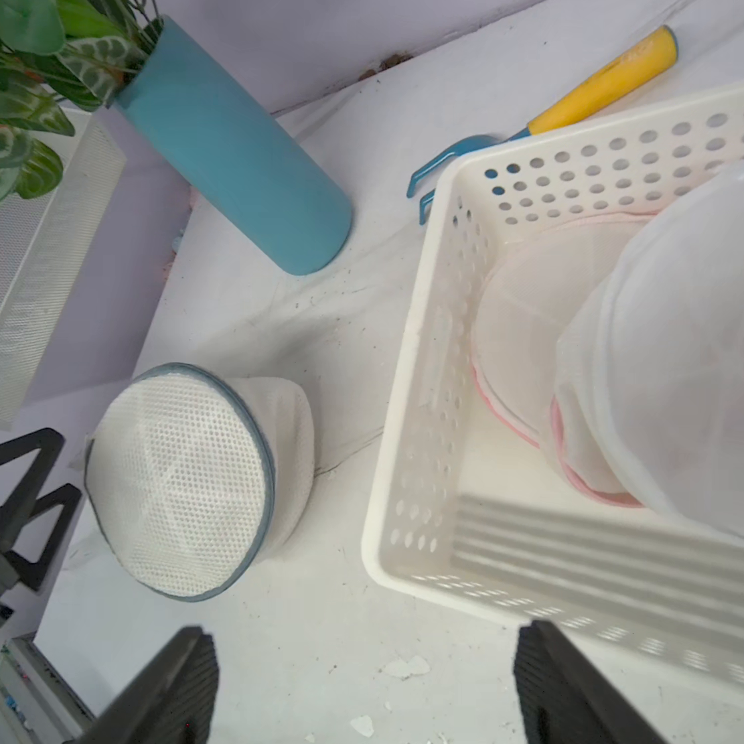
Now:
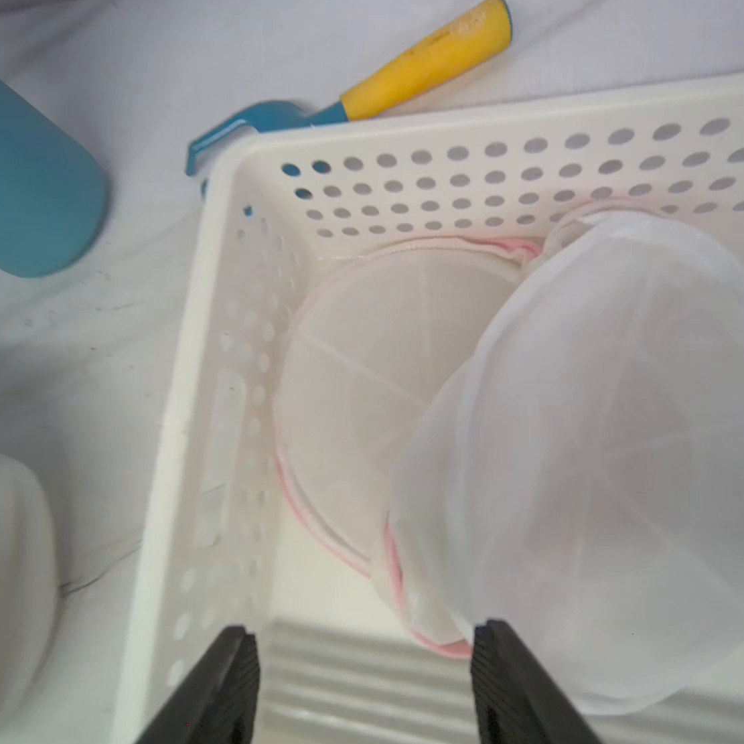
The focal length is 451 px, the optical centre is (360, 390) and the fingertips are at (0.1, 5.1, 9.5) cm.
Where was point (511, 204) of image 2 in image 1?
[666, 179]
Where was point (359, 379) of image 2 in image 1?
[536, 320]
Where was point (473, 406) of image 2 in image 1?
[609, 314]
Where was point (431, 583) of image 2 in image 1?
[584, 437]
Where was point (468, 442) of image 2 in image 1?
[607, 342]
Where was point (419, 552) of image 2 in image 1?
[575, 413]
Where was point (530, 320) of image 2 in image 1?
[661, 246]
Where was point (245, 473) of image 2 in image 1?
[448, 379]
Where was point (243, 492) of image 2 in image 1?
[446, 392]
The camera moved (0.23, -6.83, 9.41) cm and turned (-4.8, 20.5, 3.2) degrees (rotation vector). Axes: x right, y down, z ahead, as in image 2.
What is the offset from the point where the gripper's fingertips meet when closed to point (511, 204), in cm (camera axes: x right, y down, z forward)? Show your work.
Match in image 1: (666, 179)
Lens distortion: small, but non-square pixels can throw off triangulation
Depth ≈ 20.7 cm
Right of the camera ≈ 6.9 cm
Down from the camera ≈ -7.9 cm
From the fingertips = (right, down, depth) − fingertips = (6.9, -7.9, 20.7) − (0.1, 5.1, 9.5) = (6.8, -13.0, 11.2) cm
Between the fingers? no
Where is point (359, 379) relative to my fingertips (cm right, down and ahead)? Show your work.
Match in image 1: (536, 320)
Lens distortion: small
Without the rotation = (536, 320) rotated by (4.8, -20.5, -3.2) degrees = (363, 282)
Shift in y = 282 − 379 = -97 px
Pixels from centre = 282 − 390 = -108 px
Depth = (focal length × move down − pixels from centre × move ahead) ÷ shift = (451 × (-6.83) − (-108) × 9.41) ÷ (-97) = (-3080.33 − (-1016.28)) ÷ (-97) = -2064.05 ÷ (-97) = 21.3 cm
Right of the camera = (x − centre x) × depth ÷ focal length = (359 − 360) × 21.3 ÷ 451 = 0.0 cm
Down from the camera = (y − centre y) × depth ÷ focal length = (379 − 390) × 21.3 ÷ 451 = -0.5 cm
From the fingertips = (right, down, depth) − fingertips = (0.0, -0.5, 21.3) − (0.1, 5.1, 9.5) = (-0.1, -5.6, 11.8) cm
Between the fingers? no
